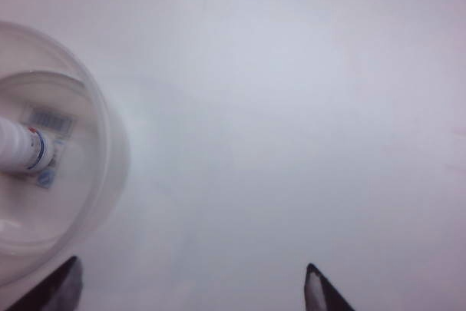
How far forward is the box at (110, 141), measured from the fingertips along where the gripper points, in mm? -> about 161 millimeters
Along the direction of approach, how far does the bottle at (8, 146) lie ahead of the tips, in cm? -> about 10.5 centimeters
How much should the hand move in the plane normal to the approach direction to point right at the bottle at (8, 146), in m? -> 0.120 meters to the left; 0.037 meters down
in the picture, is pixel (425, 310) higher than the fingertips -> no
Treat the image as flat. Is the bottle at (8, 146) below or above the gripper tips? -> above
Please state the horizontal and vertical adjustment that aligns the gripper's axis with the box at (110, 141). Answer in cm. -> 8.3 centimeters to the left; 7.1 centimeters down
